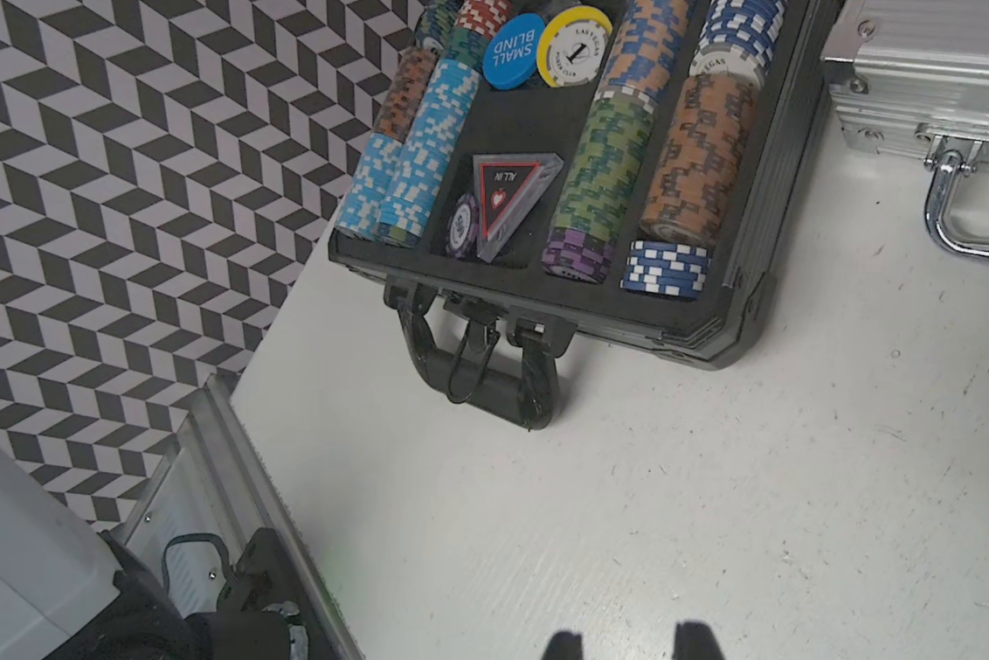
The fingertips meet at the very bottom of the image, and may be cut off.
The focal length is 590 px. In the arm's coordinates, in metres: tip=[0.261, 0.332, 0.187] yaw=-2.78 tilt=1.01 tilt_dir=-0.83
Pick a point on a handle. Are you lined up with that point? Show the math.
Handle: pixel (522, 398)
Going straight down, the gripper lands at: (808, 625)
Error right in the picture: about -0.124 m
Error up in the picture: about 0.099 m
Picture right, in the arm's axes = (cos(yaw), sin(yaw)) = (cos(-2.78), sin(-2.78)) = (-0.935, -0.354)
Picture up, in the arm's axes = (-sin(yaw), cos(yaw)) = (0.354, -0.935)
Move = error right * picture right + error up * picture up = -0.124 * (-0.935, -0.354) + 0.099 * (0.354, -0.935) = (0.151, -0.049) m
New position = tip + move = (0.261, 0.332) + (0.151, -0.049) = (0.412, 0.283) m
Distance to move = sqrt(0.151^2 + (-0.049)^2) = 0.159 m
Lined up (within 0.02 m)? 0.159 >= 0.02, so no
